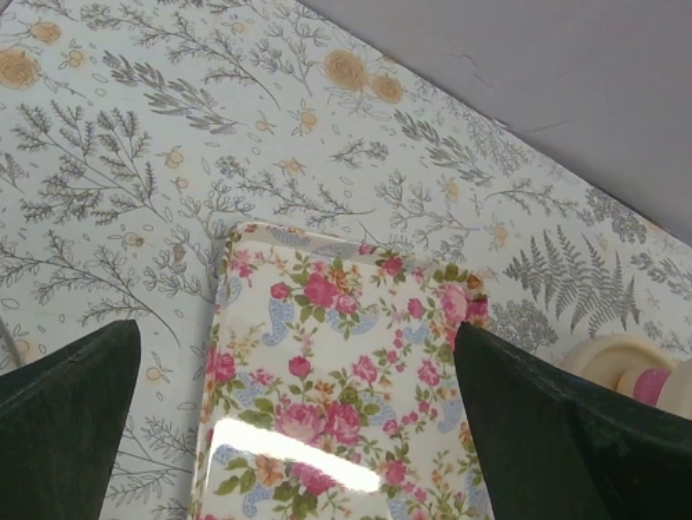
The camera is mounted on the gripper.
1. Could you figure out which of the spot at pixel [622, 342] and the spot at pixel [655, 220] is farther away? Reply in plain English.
Probably the spot at pixel [655, 220].
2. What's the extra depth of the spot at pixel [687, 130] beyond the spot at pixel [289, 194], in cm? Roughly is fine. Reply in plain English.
Depth difference is 6 cm.
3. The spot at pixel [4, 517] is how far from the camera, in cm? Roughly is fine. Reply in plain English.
Its depth is about 8 cm.
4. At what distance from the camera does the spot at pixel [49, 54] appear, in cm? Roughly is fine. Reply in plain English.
Somewhere near 36 cm.
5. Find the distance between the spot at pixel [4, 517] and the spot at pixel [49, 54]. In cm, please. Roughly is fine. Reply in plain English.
Roughly 37 cm in a straight line.
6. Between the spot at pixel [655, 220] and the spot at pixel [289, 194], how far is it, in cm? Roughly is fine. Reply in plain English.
I get 41 cm.
